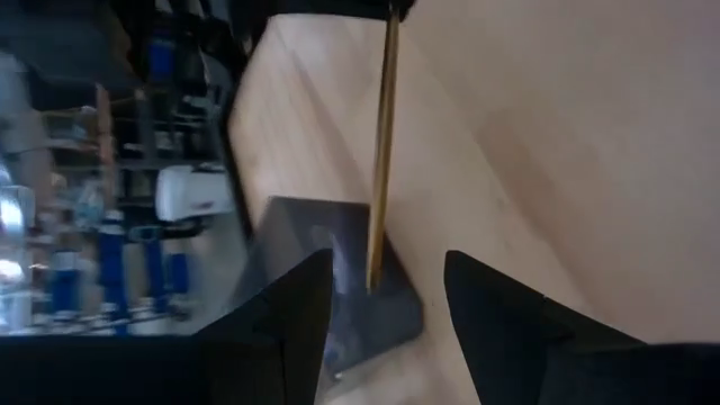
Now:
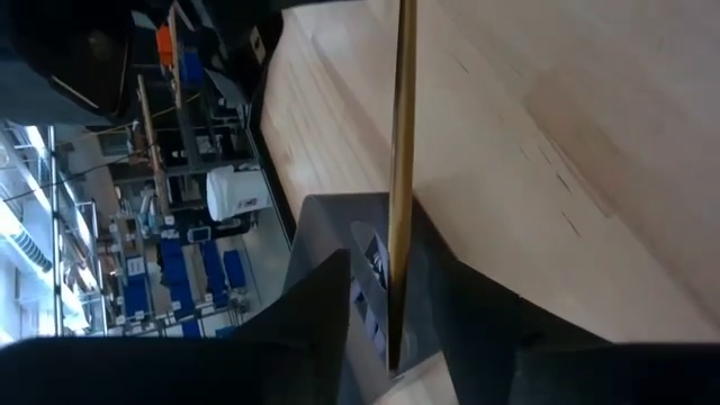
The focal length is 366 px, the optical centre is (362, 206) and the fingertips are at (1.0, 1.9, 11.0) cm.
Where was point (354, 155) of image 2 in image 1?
[320, 165]
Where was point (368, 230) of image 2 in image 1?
[327, 234]
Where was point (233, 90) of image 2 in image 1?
[222, 83]
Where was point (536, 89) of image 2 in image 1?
[486, 124]
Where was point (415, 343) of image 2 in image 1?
[360, 344]
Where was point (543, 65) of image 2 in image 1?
[494, 106]
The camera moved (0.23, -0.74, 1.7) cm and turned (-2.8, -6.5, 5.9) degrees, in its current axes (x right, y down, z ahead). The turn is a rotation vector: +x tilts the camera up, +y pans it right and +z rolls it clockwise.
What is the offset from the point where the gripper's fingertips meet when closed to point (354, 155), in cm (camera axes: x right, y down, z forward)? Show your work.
Match in image 1: (320, 165)
Lens distortion: small
With the camera's turn undone = (320, 165) rotated by (2.8, 6.5, -5.9) degrees = (357, 150)
Shift in y = 150 - 155 = -5 px, too small to triangulate
Estimated depth ≈ 36.8 cm
Right of the camera = (x - centre x) * depth / focal length = (354 - 362) * 36.8 / 366 = -0.8 cm
Down from the camera = (y - centre y) * depth / focal length = (155 - 206) * 36.8 / 366 = -5.1 cm
From the fingertips = (right, down, depth) - fingertips = (-0.8, -5.1, 36.8) - (1.0, 1.9, 11.0) = (-1.8, -7.0, 25.8) cm
Between the fingers? no
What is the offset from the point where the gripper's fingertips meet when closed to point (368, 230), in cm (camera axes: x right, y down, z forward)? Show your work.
Match in image 1: (327, 234)
Lens distortion: small, but there's too little parallax to triangulate reliably
Estimated depth ≈ 25.0 cm
Right of the camera = (x - centre x) * depth / focal length = (368 - 362) * 25.0 / 366 = 0.4 cm
Down from the camera = (y - centre y) * depth / focal length = (230 - 206) * 25.0 / 366 = 1.6 cm
From the fingertips = (right, down, depth) - fingertips = (0.4, 1.6, 25.0) - (1.0, 1.9, 11.0) = (-0.6, -0.3, 14.0) cm
Between the fingers? no
